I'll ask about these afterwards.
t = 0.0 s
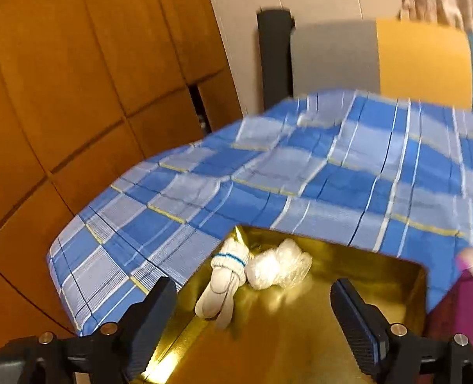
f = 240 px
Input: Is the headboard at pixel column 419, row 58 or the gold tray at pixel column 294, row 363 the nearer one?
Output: The closer one is the gold tray.
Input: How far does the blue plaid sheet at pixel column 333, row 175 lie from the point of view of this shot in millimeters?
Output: I'd estimate 462 millimeters.
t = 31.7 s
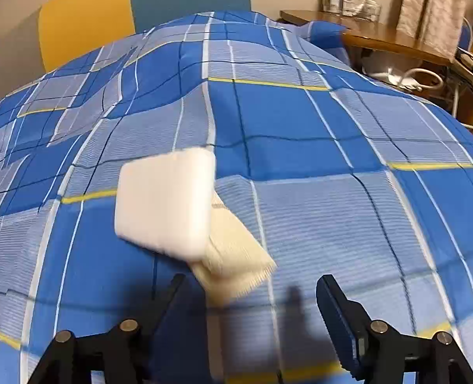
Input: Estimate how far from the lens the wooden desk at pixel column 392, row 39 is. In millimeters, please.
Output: 553 millimeters or so.
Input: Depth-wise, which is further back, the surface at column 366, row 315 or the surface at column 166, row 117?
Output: The surface at column 166, row 117 sits farther back.
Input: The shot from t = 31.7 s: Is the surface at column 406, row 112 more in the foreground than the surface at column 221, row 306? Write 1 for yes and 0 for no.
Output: 0
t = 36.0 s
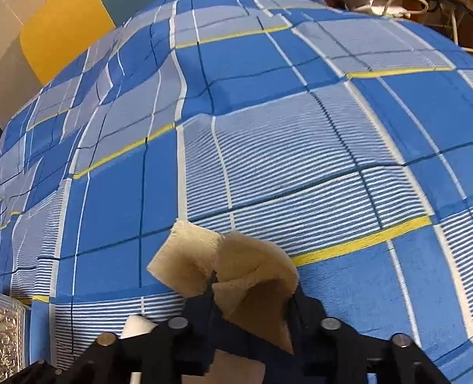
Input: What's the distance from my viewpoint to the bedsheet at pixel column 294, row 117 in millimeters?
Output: Roughly 193 millimeters from the viewpoint.
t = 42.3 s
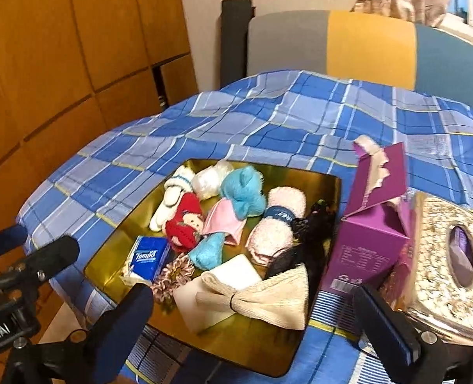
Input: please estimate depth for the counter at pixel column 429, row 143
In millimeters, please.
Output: I'd estimate 490 millimeters.
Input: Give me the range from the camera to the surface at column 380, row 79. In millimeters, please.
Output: 765 millimeters.
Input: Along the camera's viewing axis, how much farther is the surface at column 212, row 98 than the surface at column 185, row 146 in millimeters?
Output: It's 256 millimeters farther away.
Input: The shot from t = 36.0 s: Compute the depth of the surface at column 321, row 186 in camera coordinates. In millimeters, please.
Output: 155 millimeters.
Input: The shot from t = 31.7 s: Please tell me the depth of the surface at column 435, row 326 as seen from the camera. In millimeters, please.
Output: Roughly 105 millimeters.
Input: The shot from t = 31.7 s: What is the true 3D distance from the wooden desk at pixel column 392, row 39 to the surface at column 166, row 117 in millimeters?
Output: approx 777 millimeters
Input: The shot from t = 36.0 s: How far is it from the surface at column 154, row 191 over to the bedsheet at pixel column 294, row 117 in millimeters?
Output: About 136 millimeters.
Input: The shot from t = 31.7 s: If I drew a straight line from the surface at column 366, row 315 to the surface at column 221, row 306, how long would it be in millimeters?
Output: I get 93 millimeters.
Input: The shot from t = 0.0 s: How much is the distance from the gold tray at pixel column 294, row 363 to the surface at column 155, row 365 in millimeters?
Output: Roughly 176 millimeters in a straight line.
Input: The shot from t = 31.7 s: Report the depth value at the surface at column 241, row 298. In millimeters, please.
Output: About 142 millimeters.
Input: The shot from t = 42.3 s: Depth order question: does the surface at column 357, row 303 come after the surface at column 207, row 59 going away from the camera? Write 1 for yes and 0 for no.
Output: 0
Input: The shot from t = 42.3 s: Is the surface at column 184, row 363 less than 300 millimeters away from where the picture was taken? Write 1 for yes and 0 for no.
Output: 1
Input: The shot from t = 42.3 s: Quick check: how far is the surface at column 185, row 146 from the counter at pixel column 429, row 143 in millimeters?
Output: Roughly 652 millimeters in a straight line.
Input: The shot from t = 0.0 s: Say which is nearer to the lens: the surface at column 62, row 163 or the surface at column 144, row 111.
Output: That would be the surface at column 62, row 163.
